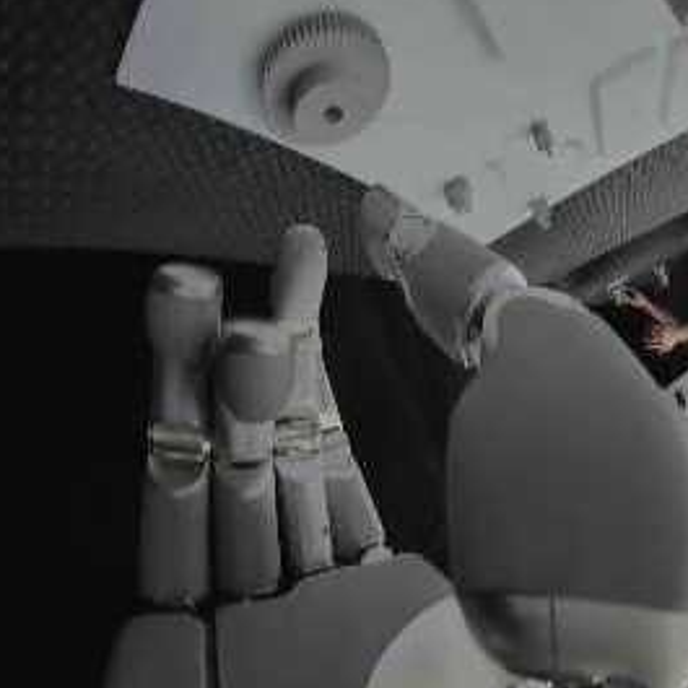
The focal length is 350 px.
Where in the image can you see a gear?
(323,71)
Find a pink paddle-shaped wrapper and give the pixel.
I don't see the pink paddle-shaped wrapper anywhere in the frame.
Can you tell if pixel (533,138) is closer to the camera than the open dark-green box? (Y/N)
I don't see the open dark-green box anywhere in the frame.
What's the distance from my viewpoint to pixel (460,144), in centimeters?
22.1 cm
